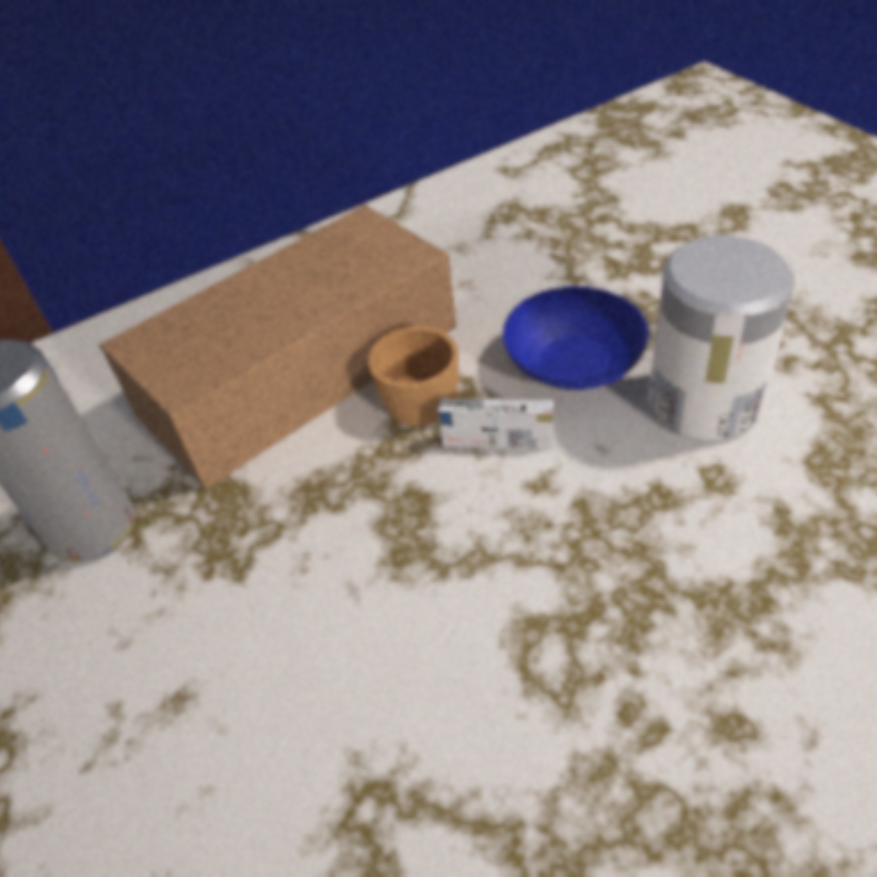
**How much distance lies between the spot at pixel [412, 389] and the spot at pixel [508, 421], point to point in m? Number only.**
0.06

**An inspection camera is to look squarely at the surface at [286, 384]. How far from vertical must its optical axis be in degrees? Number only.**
90

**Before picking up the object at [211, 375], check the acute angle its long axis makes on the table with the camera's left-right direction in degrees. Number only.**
41

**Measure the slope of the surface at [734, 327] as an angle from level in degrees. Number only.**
90

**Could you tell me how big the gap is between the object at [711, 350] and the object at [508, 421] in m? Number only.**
0.07

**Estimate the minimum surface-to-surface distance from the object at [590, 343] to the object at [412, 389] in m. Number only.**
0.03

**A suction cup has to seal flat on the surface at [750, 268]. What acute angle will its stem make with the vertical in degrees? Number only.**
0

